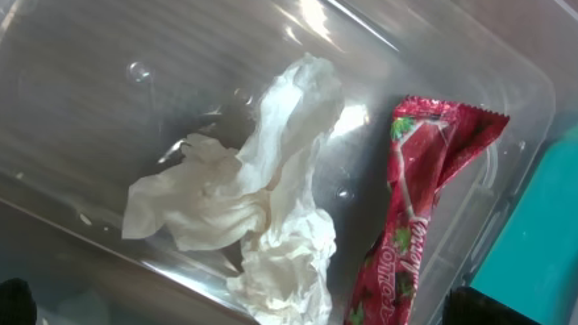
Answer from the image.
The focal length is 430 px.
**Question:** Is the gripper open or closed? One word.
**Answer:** Open

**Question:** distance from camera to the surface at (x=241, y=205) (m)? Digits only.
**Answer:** 0.166

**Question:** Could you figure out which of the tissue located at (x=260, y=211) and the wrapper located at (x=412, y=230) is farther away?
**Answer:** wrapper

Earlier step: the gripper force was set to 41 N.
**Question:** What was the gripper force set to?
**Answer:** The gripper force was set to 41 N.

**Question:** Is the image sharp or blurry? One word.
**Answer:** Blurry

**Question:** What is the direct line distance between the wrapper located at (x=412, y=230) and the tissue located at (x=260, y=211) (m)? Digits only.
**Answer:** 0.077

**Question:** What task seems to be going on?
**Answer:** The gripper seems to be picking up or sorting trash in a clear plastic container.

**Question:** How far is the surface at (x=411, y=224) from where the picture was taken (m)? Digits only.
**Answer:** 0.205

